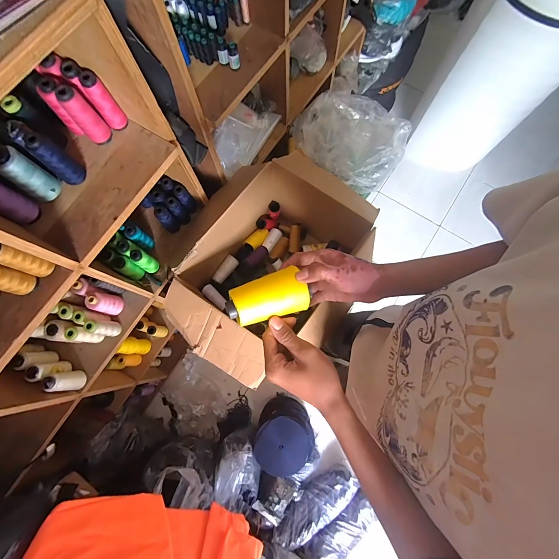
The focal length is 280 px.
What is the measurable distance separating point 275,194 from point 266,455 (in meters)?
1.016

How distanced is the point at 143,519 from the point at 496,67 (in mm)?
1907

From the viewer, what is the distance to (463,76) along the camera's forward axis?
1.162 meters

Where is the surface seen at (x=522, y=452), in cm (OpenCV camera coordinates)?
(17.6, 12.5, 20.3)

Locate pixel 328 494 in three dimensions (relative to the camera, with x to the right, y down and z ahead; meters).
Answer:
(0.208, 0.908, 1.189)

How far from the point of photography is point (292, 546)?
112.2 centimetres

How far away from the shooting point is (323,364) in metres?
0.344

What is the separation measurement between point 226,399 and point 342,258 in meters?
1.209

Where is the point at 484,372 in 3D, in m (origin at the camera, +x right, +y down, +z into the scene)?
(0.185, 0.084, 0.253)

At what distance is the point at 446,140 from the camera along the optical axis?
1455mm

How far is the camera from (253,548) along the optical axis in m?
0.829

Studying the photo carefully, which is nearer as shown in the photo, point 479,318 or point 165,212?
point 479,318

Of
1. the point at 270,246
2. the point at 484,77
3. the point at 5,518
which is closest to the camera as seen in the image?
the point at 5,518

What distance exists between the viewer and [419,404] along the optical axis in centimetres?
31.4

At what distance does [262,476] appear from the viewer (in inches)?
45.79

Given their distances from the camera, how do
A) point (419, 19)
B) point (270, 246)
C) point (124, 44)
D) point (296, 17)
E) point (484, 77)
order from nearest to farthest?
1. point (124, 44)
2. point (296, 17)
3. point (270, 246)
4. point (484, 77)
5. point (419, 19)

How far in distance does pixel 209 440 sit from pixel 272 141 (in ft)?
4.246

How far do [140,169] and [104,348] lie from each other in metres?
0.548

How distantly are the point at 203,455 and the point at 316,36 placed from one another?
1556 millimetres

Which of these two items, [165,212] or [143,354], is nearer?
[165,212]

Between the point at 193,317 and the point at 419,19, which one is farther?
the point at 419,19

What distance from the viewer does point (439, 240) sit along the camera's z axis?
5.365ft

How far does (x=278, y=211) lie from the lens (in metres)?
1.050
